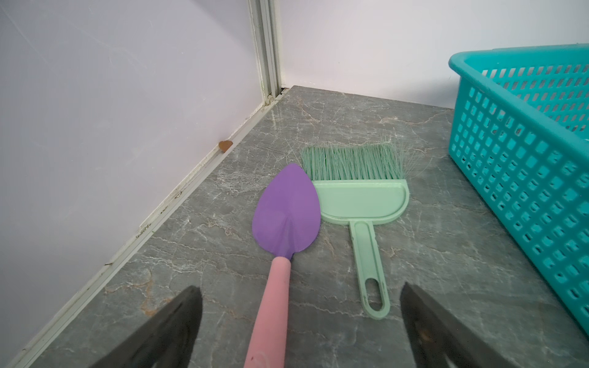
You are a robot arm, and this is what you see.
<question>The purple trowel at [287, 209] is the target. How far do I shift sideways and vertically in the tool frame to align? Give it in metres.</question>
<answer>0.010 left / 0.040 down</answer>
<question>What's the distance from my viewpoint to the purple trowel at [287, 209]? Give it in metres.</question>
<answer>0.225</answer>
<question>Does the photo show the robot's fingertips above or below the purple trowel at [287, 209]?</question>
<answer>below</answer>
